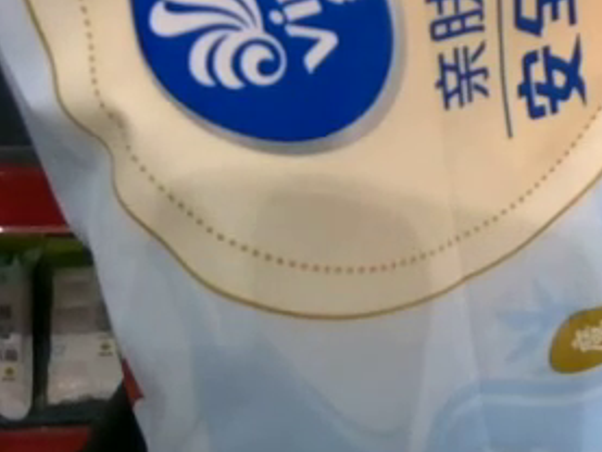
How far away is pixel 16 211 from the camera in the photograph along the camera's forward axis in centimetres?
39.4

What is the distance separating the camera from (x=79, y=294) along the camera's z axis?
0.784 meters

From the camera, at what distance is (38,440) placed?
0.721 metres

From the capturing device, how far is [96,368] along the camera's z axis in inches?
29.27

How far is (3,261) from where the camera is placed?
2.615 ft
